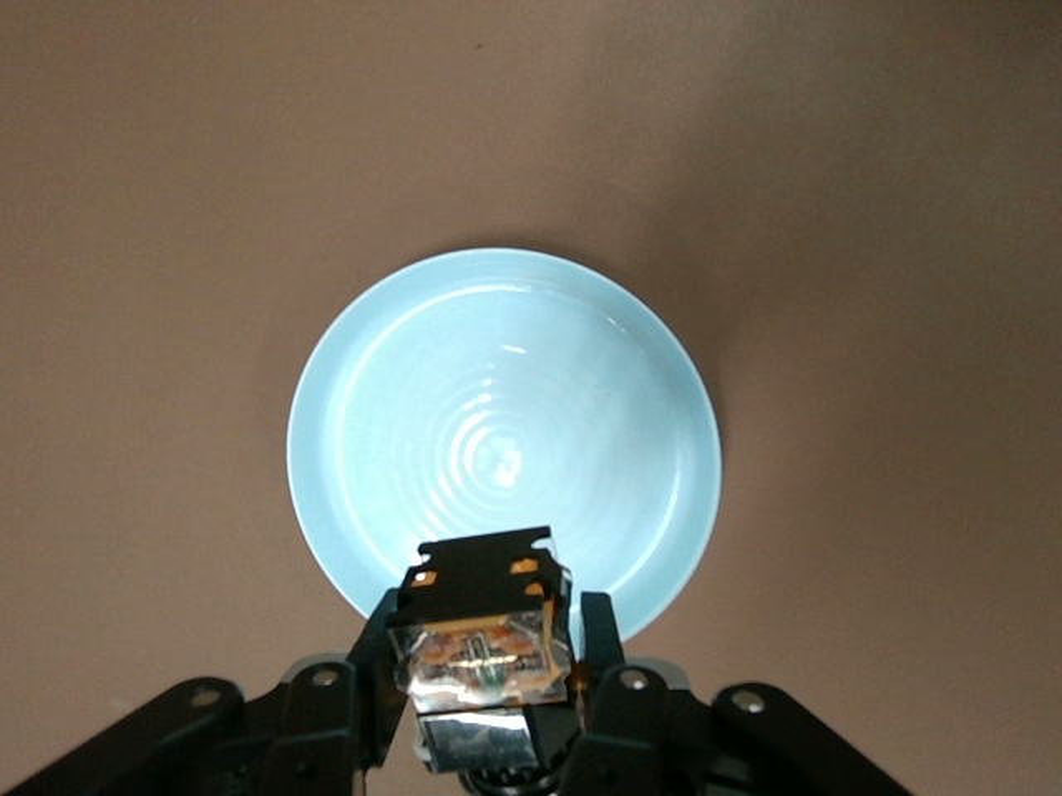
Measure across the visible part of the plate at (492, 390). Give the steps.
True size ≈ 18.4 cm
Opposite edges: (291, 416), (719, 460)
Size in the image = √((719 − 291)² + (460 − 416)²) = 430 px
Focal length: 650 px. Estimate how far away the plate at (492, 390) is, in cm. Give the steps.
Depth = focal length × true size ÷ size in the image = 650 × 18.4 ÷ 430 = 27.8 cm
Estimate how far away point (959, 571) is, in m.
0.280
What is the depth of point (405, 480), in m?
0.292
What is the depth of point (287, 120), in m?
0.274
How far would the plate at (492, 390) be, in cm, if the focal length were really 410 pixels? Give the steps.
Depth = focal length × true size ÷ size in the image = 410 × 18.4 ÷ 430 = 17.5 cm
